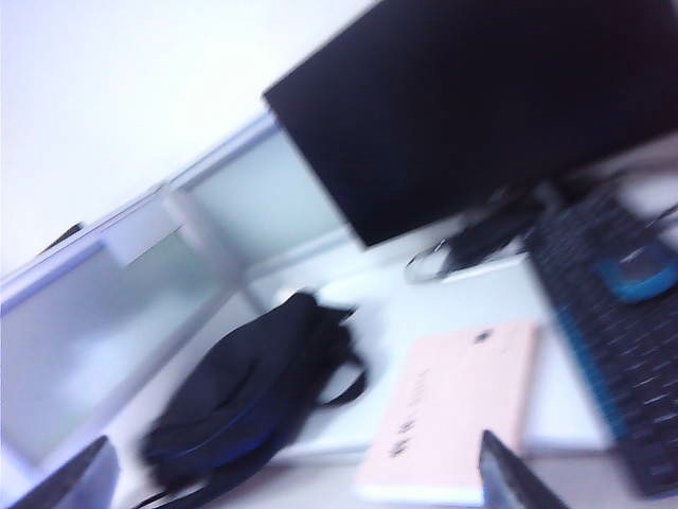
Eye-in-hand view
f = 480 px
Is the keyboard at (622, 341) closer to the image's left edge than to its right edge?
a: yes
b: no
b: no

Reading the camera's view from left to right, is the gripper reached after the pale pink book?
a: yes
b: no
b: no

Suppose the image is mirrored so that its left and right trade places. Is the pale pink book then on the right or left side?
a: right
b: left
b: left

